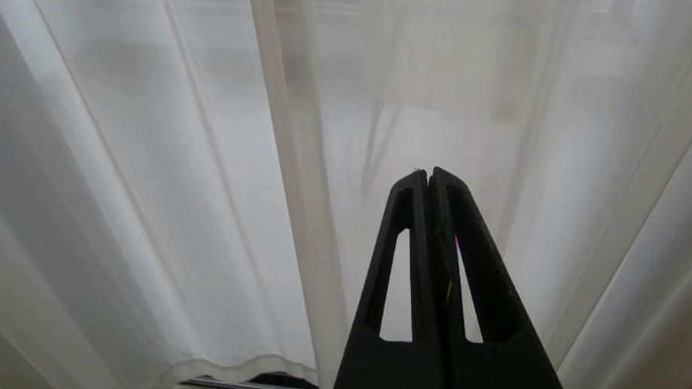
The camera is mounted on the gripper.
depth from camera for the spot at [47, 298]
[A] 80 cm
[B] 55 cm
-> A
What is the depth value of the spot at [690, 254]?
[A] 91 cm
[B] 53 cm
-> B
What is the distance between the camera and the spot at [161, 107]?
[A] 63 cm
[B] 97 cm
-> A
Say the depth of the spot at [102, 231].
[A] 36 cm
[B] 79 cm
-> B
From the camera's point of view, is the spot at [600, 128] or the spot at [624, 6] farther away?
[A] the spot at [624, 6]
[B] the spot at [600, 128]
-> B
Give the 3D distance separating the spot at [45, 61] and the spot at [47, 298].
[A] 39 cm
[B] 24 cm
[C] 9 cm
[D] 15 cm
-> A
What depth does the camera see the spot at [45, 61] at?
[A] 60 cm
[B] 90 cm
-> A
